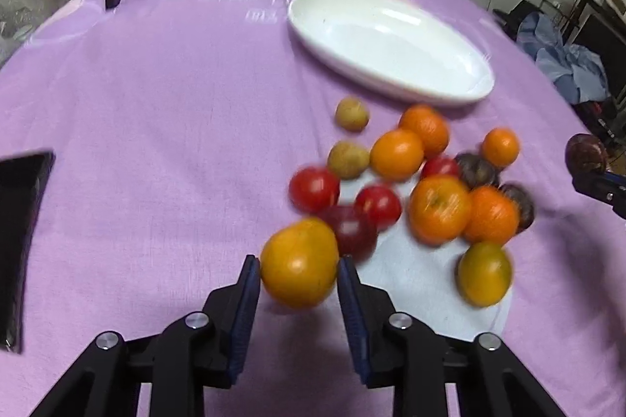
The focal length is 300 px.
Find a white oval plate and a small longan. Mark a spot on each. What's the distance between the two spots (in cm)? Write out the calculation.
White oval plate: at (381, 42), depth: about 33.4 cm
Small longan: at (351, 114), depth: about 22.1 cm
Gap in the image plane: about 14.4 cm
Depth gap = 33.4 - 22.1 = 11.3 cm
Distance = sqrt(gap in the image plane^2 + depth gap^2) = sqrt(14.4^2 + 11.3^2) = 18.3 cm
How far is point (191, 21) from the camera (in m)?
0.313
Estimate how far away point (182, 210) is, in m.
0.179
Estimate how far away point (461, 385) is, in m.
0.062
